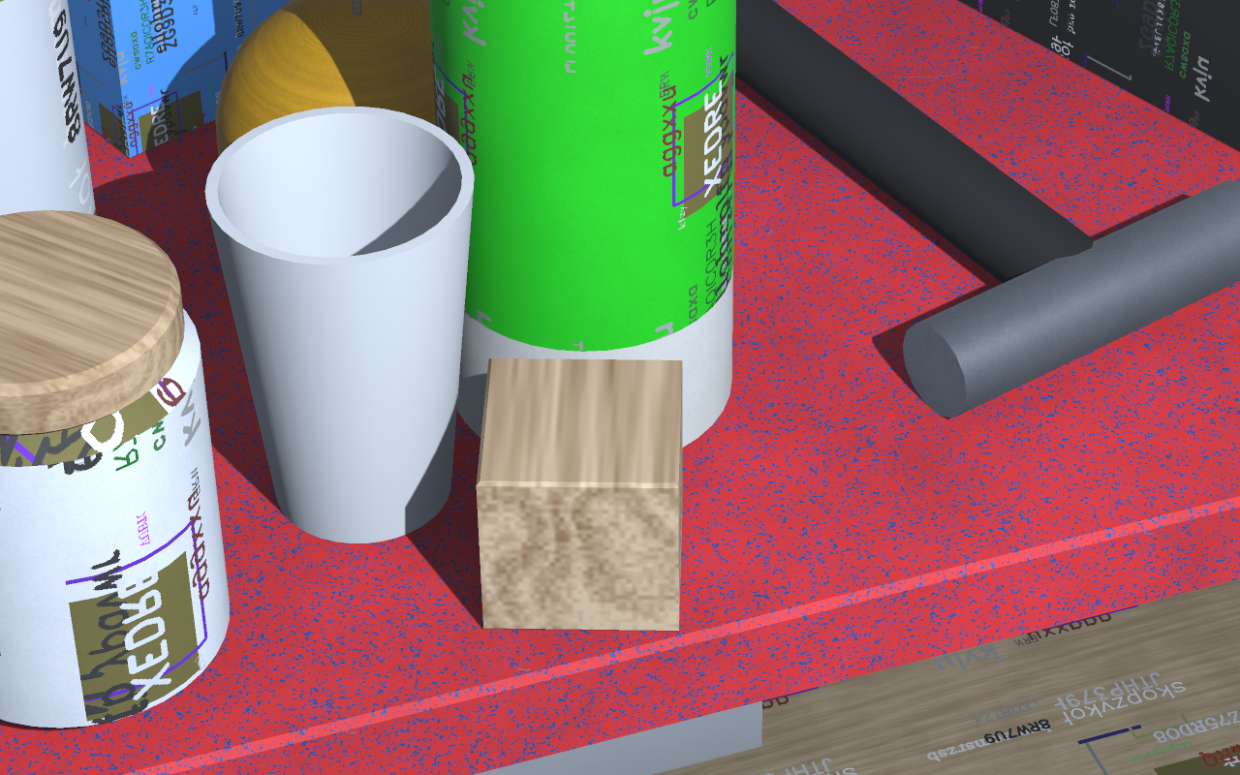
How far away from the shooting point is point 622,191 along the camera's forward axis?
33.80 inches

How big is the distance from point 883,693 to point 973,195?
115.2 centimetres

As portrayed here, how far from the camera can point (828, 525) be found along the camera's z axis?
0.897 meters

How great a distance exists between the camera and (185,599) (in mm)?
831

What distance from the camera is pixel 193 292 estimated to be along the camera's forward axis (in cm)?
97.5

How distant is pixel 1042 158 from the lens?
40.14 inches

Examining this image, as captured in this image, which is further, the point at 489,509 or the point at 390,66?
the point at 390,66

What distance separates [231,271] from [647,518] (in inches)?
4.61

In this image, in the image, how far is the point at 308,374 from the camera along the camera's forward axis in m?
0.852

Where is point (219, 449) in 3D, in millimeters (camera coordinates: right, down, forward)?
(-106, 16, 923)

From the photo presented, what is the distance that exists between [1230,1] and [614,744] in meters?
1.083

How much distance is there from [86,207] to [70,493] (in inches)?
6.66

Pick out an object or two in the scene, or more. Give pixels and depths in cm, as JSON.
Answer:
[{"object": "cube", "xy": [581, 494], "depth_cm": 83.8}]

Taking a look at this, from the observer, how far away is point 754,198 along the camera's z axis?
3.301 feet

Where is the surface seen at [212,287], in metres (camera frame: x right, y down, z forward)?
(-0.114, -0.028, 0.977)

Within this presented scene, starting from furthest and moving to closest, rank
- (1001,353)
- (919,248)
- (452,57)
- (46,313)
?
(919,248)
(1001,353)
(452,57)
(46,313)

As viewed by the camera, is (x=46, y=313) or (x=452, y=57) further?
(x=452, y=57)

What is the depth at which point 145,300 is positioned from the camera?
31.35 inches
